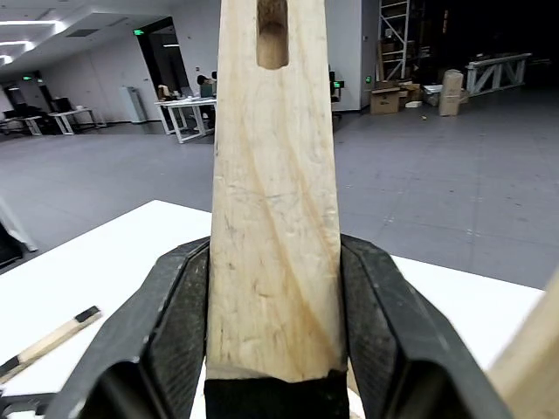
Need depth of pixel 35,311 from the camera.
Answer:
around 16.8 in
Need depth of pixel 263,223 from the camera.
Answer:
around 3.2 in
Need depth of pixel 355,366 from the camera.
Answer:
around 2.8 in
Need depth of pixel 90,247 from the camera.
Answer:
around 22.9 in
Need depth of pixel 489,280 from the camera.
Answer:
around 14.0 in
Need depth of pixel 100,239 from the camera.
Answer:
around 23.9 in
